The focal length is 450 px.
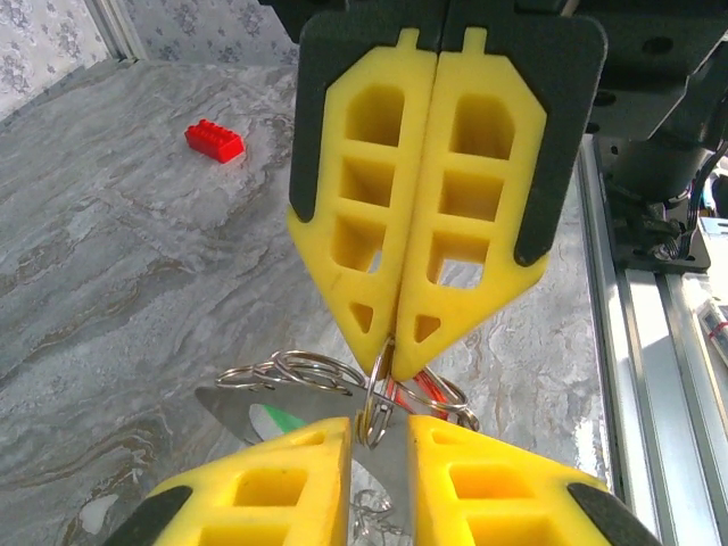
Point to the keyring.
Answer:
(372, 418)

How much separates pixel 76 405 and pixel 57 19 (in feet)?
2.114

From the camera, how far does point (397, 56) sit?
81mm

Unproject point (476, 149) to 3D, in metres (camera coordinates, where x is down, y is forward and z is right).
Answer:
(-0.025, 0.090, 0.022)

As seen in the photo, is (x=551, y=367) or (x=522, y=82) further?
(x=551, y=367)

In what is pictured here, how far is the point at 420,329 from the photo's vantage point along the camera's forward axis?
0.091 meters

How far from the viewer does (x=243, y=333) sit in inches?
13.32

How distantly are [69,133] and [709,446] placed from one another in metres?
0.710

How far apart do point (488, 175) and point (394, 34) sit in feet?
0.102

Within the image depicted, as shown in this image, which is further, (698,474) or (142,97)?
(142,97)

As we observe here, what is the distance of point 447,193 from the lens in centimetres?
8.8

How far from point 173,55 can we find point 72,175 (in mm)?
389

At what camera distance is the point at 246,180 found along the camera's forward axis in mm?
468

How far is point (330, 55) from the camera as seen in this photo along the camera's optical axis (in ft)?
0.276

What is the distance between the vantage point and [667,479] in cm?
25.4

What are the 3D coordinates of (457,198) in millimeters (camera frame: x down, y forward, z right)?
(-15, 89, 18)

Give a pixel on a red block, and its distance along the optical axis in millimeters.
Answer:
(214, 139), 487 millimeters

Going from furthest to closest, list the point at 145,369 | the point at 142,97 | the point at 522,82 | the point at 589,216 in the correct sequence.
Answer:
the point at 142,97 → the point at 589,216 → the point at 145,369 → the point at 522,82

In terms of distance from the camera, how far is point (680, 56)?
0.320 feet
